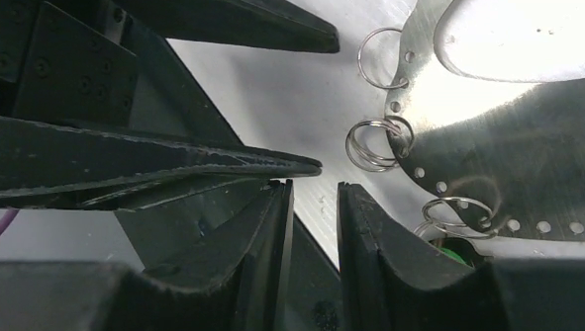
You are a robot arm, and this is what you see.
point (x=20, y=133) observed depth - 4.0 inches
depth reading for point (x=338, y=326) - 8.1 inches
measured depth of point (x=267, y=138) - 8.4 inches
measured distance point (x=20, y=133) to point (x=438, y=18) - 5.2 inches
